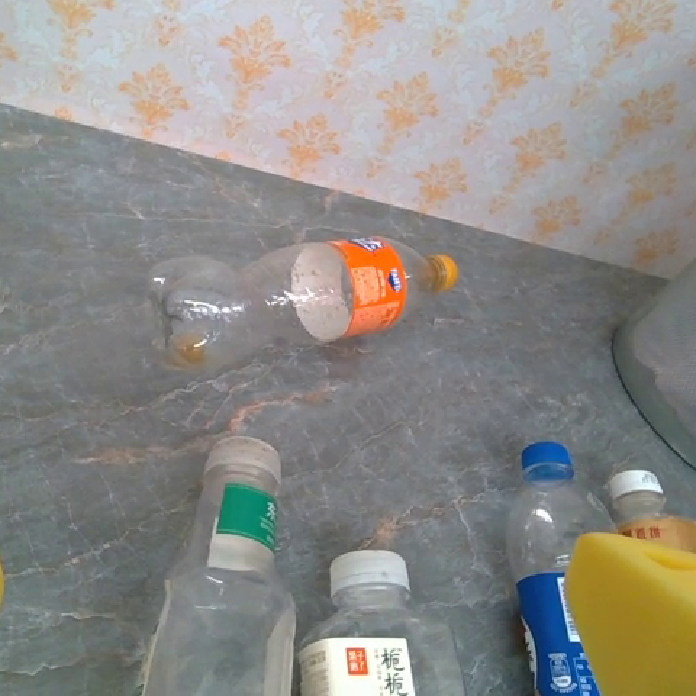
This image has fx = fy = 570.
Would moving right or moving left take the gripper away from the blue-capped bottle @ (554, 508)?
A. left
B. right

A. left

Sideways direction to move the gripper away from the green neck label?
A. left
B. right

B. right

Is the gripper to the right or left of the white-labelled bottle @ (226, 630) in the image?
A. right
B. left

A. right

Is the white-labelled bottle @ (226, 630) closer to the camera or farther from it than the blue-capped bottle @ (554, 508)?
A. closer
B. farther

A. closer

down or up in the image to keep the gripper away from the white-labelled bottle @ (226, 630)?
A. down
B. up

B. up

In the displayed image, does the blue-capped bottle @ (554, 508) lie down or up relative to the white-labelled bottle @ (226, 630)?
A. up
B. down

A. up

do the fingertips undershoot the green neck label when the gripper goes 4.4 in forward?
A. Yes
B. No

A. Yes

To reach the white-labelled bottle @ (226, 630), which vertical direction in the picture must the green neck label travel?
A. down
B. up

A. down

